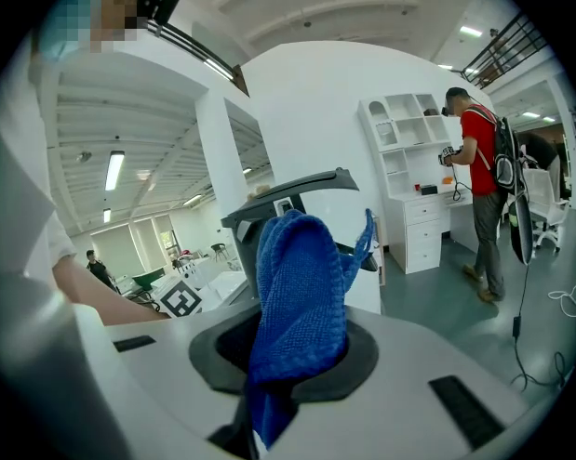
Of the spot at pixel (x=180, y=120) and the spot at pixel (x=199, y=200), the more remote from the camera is the spot at pixel (x=199, y=200).
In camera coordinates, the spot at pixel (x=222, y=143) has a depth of 1.10 m.
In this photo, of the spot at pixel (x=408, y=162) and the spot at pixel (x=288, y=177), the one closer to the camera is the spot at pixel (x=408, y=162).
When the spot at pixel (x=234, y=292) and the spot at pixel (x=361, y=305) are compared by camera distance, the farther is the spot at pixel (x=234, y=292).
